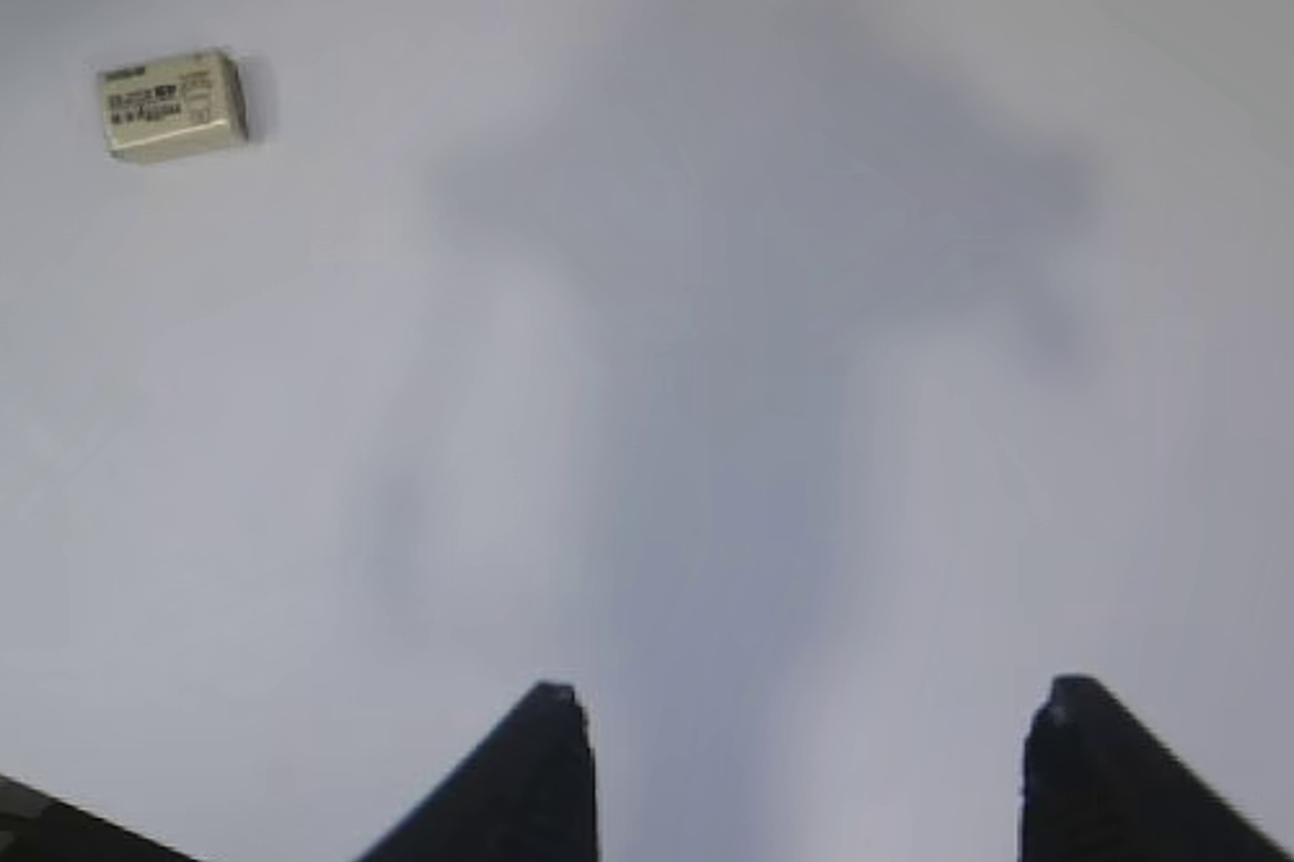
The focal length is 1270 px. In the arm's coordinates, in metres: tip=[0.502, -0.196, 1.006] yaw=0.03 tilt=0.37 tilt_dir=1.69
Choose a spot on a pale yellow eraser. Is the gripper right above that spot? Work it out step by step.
Pale yellow eraser: at (177, 104)
Where the gripper would land: (809, 498)
Error right in the image: about -0.161 m
Error up in the image: about 0.101 m
Image right, in the arm's axes = (cos(yaw), sin(yaw)) = (cos(0.03), sin(0.03)) = (1.000, 0.030)
Image up, in the arm's axes = (-sin(yaw), cos(yaw)) = (-0.030, 1.000)
Move = error right * image right + error up * image up = -0.161 * (1.000, 0.030) + 0.101 * (-0.030, 1.000) = (-0.164, 0.096) m
Target = tip + move = (0.502, -0.196) + (-0.164, 0.096) = (0.338, -0.100) m
Length of the move = sqrt((-0.164)^2 + 0.096^2) = 0.190 m
Lined up (within 0.02 m)? 0.190 >= 0.02, so no
